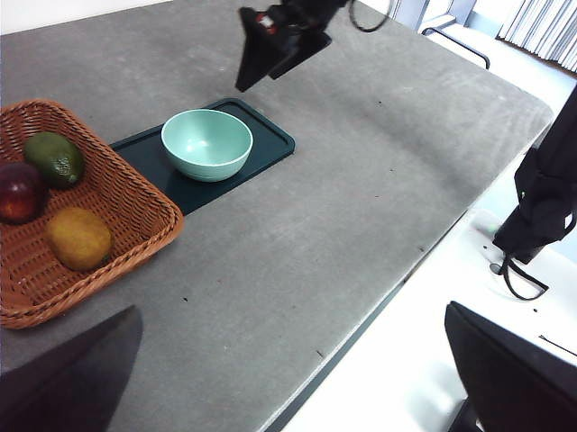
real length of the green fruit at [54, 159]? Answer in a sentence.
The estimated length of the green fruit at [54, 159] is 0.074 meters.
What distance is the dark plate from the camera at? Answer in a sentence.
The dark plate is at a depth of 0.646 meters.
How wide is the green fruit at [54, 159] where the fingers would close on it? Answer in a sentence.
Edge to edge, the green fruit at [54, 159] spans 0.051 meters.
